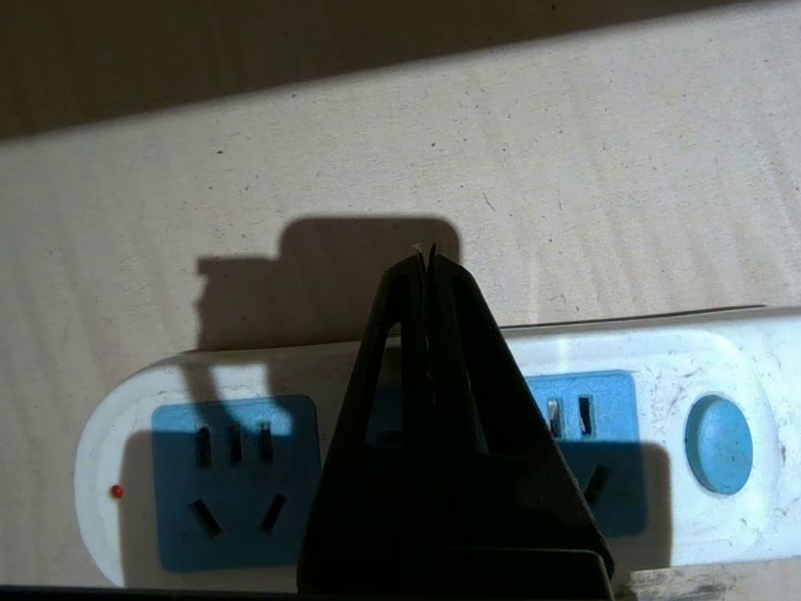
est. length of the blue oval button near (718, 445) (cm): 2.0
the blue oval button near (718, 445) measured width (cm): 1.4
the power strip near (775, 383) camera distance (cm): 12.1
